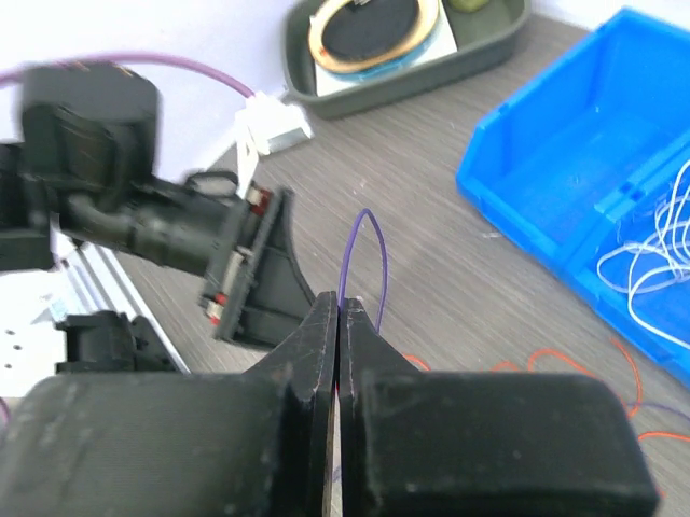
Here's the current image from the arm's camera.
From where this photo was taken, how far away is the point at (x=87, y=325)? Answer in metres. Close to 0.430 metres.
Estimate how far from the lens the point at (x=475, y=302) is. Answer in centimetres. 46.2 centimetres.
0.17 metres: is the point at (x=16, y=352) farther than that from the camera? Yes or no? Yes.
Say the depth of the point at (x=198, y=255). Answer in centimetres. It's roughly 28.4 centimetres from the lens.
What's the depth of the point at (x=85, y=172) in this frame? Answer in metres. That's 0.239 metres.
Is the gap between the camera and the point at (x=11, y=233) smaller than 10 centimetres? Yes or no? No.
